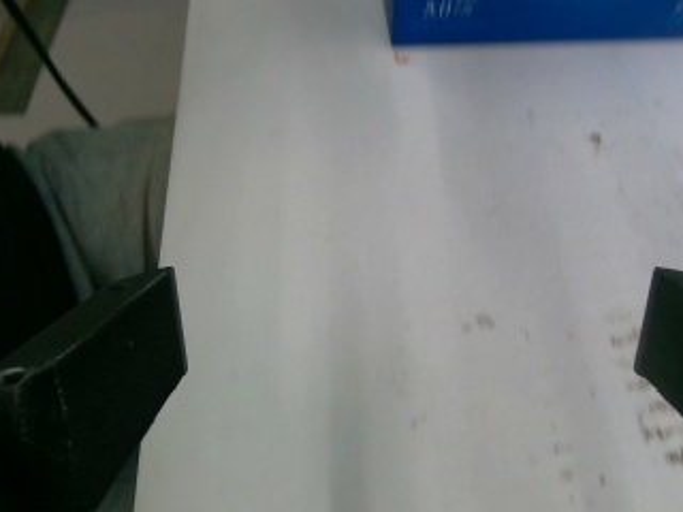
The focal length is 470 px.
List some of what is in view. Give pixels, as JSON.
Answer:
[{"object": "blue box", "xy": [566, 20]}]

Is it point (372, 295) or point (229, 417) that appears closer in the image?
point (229, 417)

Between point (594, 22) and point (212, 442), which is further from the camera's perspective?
point (594, 22)

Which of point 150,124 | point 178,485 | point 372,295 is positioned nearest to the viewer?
point 178,485

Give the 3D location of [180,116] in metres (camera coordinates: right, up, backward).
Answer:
(-0.099, 0.086, -0.291)

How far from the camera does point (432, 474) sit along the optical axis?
196mm

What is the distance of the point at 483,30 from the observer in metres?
0.30

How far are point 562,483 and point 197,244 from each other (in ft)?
0.68

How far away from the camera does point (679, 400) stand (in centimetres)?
8.1

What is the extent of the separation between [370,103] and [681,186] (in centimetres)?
19.2

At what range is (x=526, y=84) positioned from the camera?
29.7 cm

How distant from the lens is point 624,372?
8.37 inches

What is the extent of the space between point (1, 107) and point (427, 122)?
124.1 centimetres

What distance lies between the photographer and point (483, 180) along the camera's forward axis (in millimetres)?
264

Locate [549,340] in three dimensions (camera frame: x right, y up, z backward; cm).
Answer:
(10.2, -4.1, -22.1)

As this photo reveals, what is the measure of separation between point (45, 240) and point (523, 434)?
330 mm

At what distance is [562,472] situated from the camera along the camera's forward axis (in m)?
0.19

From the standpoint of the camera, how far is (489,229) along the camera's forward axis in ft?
0.82
